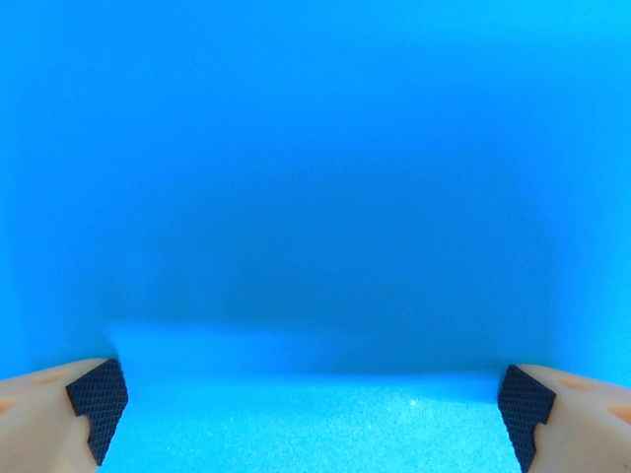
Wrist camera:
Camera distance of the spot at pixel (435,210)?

~3.3 inches

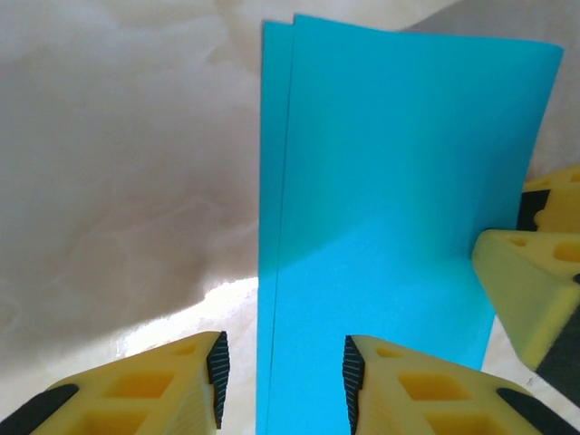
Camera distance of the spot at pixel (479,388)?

~2.5 inches

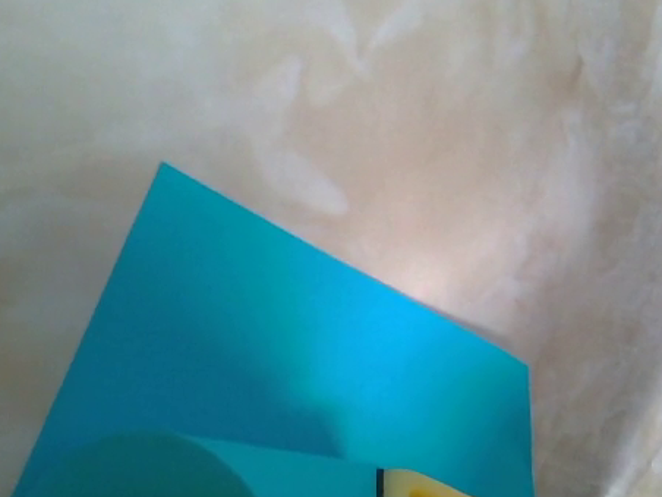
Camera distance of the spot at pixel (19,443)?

~2.8 inches

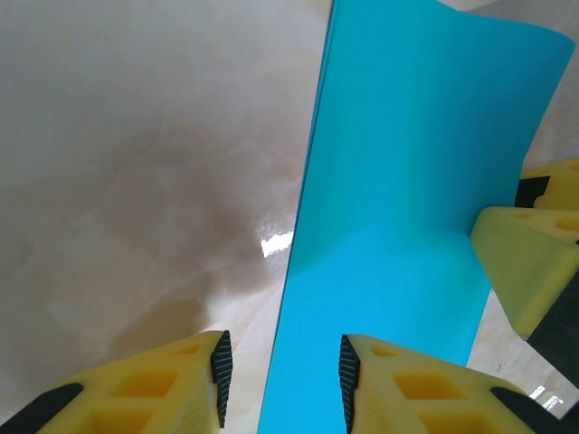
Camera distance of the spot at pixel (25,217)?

~2.8 inches

